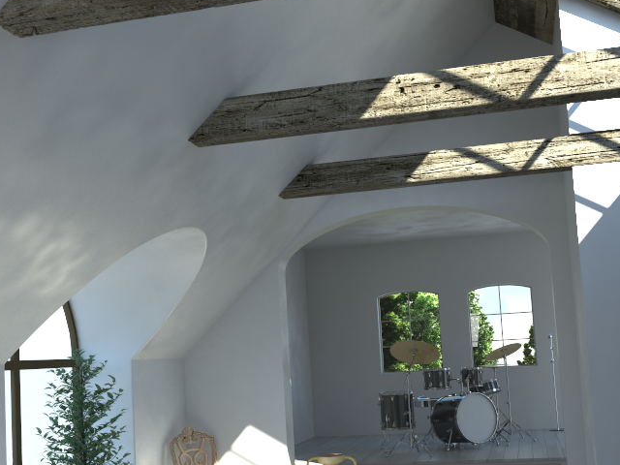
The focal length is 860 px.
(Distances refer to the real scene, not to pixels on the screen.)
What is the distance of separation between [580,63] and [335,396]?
30.5ft

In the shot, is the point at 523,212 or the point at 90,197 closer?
the point at 90,197

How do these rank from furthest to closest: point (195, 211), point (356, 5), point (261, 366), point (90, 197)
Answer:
point (261, 366), point (195, 211), point (356, 5), point (90, 197)

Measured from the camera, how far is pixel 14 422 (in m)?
6.51

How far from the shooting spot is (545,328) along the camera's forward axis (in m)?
12.7

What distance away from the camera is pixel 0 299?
4945 mm

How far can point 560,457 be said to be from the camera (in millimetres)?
9211

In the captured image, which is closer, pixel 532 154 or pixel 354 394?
pixel 532 154

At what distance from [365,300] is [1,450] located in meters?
8.42

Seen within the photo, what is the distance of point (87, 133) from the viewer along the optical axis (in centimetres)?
440

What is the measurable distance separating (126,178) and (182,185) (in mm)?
669

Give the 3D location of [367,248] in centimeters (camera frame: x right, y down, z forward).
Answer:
(90, 25, 1347)

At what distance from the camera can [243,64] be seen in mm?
5107

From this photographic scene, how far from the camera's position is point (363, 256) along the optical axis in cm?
1347

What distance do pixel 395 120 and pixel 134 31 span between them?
1681 mm

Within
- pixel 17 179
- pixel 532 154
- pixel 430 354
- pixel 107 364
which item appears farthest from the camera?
pixel 430 354

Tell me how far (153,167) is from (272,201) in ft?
6.88

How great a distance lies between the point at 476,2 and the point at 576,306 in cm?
272

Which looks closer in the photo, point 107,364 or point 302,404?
point 107,364

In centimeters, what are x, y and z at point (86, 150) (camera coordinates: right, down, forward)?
(-116, -42, 451)

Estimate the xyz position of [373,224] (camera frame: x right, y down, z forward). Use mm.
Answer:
(838, -105, 11352)

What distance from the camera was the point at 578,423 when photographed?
297 inches

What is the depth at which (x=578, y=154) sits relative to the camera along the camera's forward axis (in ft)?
21.7
